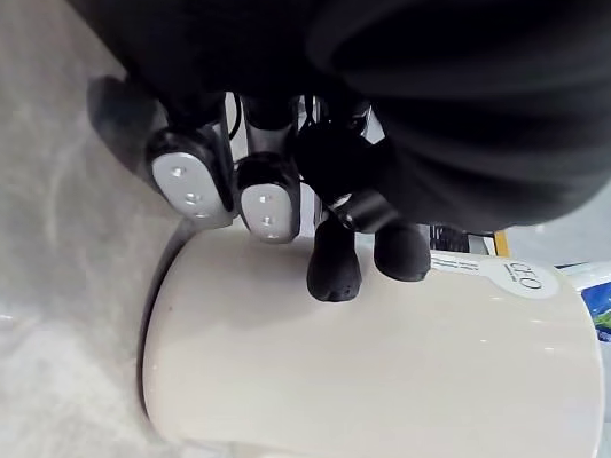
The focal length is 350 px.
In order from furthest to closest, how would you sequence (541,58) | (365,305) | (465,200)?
1. (365,305)
2. (465,200)
3. (541,58)

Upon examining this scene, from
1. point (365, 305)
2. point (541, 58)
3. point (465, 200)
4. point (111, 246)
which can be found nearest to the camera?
point (541, 58)

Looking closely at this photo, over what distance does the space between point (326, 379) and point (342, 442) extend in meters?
0.018

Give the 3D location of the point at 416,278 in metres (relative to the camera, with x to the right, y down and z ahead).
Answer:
(0.030, 0.014, 0.092)

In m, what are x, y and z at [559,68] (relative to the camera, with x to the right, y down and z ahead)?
(0.031, -0.019, 0.042)

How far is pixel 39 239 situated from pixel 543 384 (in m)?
0.126

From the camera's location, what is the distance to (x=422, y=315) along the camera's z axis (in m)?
0.102

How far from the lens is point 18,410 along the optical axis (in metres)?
0.062

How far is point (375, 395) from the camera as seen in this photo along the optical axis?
9.7cm

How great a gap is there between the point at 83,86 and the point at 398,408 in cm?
10.7

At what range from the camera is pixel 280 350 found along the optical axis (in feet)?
0.331

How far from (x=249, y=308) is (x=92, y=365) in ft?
0.135

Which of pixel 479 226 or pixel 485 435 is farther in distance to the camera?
pixel 485 435

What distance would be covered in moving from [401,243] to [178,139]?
0.194 ft

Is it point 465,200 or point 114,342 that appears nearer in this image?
point 465,200

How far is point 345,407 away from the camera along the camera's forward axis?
0.097 m

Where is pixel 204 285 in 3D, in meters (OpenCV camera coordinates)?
(-0.032, 0.018, 0.108)

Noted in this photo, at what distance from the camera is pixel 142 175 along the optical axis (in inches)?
3.65

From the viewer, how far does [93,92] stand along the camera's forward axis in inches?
2.82

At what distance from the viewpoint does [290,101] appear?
0.084 metres

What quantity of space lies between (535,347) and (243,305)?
0.284ft

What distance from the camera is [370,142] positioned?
0.086 metres
